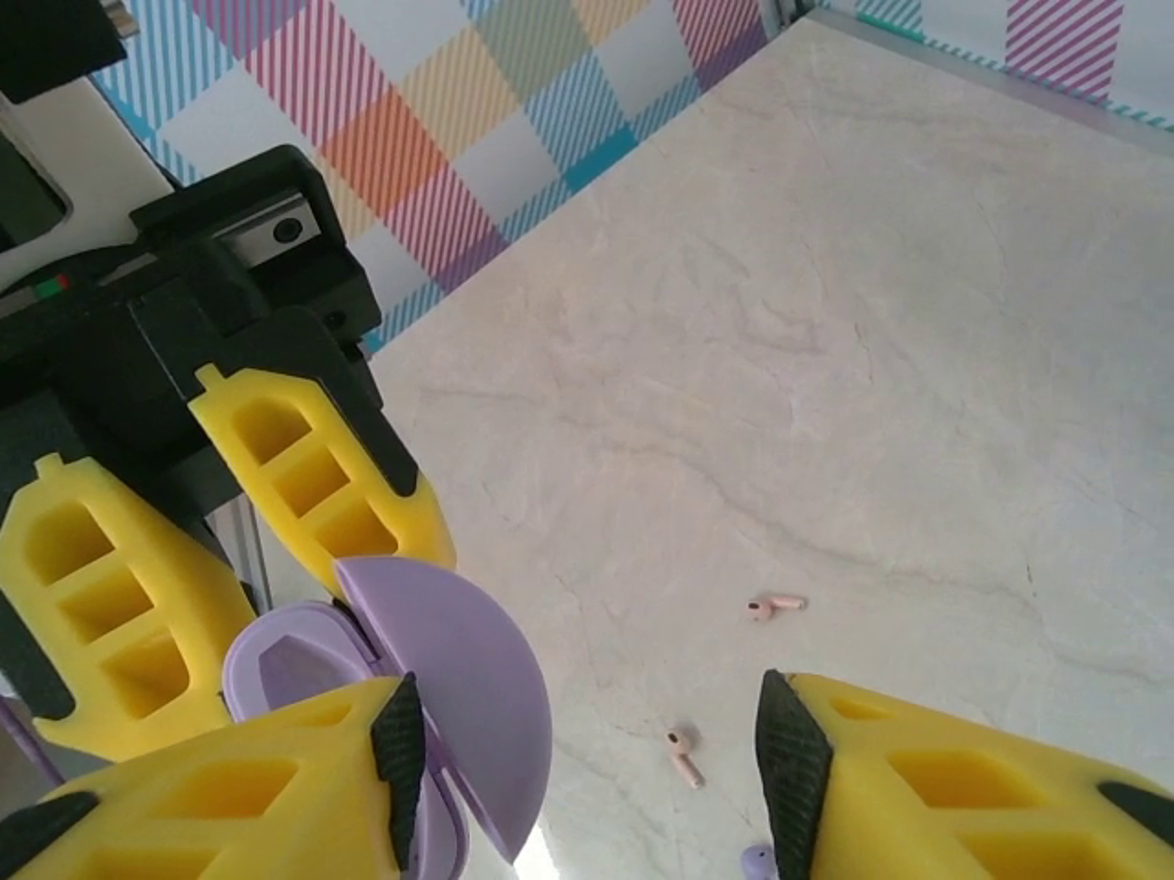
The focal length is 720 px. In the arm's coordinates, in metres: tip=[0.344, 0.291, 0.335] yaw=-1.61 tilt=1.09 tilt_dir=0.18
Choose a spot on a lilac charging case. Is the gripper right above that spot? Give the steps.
Lilac charging case: at (417, 618)
Where the gripper would land: (853, 864)
Gap right in the picture ≈ -0.023 m
Gap up in the picture ≈ 0.014 m
Picture right, in the arm's axes = (cos(yaw), sin(yaw)) = (cos(-1.61), sin(-1.61)) = (-0.039, -0.999)
Picture up, in the arm's axes = (-sin(yaw), cos(yaw)) = (0.999, -0.039)
Move = gap right · picture right + gap up · picture up = -0.023 · (-0.039, -0.999) + 0.014 · (0.999, -0.039) = (0.015, 0.022) m
New position = tip + move = (0.344, 0.291) + (0.015, 0.022) = (0.359, 0.313) m
Length of the move = √(0.015² + 0.022²) = 0.027 m
Lined up (within 0.02 m)? 0.027 ≥ 0.02, so no
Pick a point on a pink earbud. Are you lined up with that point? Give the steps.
Pink earbud: at (679, 743)
Where the gripper would land: (853, 864)
Gap right in the picture ≈ -0.078 m
Gap up in the picture ≈ 0.061 m
Picture right, in the arm's axes = (cos(yaw), sin(yaw)) = (cos(-1.61), sin(-1.61)) = (-0.039, -0.999)
Picture up, in the arm's axes = (-sin(yaw), cos(yaw)) = (0.999, -0.039)
Move = gap right · picture right + gap up · picture up = -0.078 · (-0.039, -0.999) + 0.061 · (0.999, -0.039) = (0.064, 0.076) m
New position = tip + move = (0.344, 0.291) + (0.064, 0.076) = (0.408, 0.367) m
Length of the move = √(0.064² + 0.076²) = 0.099 m
Lined up (within 0.02 m)? 0.099 ≥ 0.02, so no
